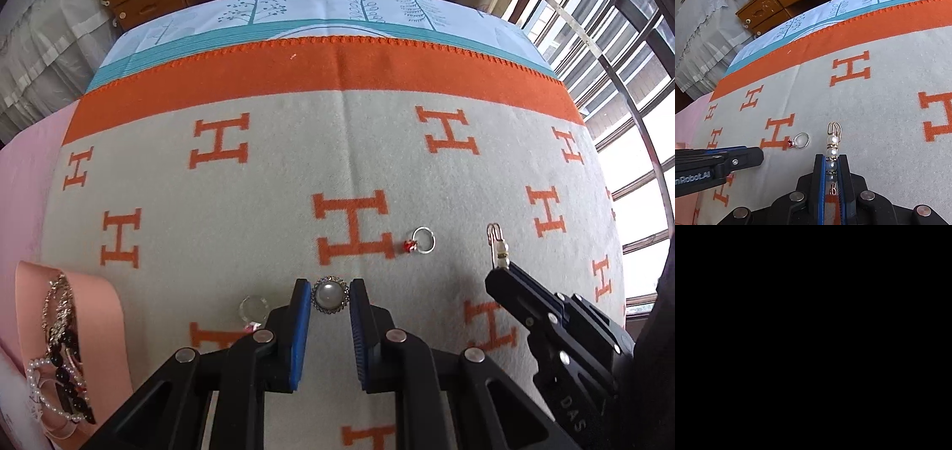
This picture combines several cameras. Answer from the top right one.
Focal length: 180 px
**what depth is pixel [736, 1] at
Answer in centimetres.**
132.5 centimetres

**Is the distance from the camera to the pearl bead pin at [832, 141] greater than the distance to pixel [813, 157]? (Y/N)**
N

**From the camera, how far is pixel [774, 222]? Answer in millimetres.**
61 millimetres

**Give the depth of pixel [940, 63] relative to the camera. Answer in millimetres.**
145 millimetres

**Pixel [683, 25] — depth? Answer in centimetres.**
144.0 centimetres

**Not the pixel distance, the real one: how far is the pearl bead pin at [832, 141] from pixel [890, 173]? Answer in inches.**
2.1 inches

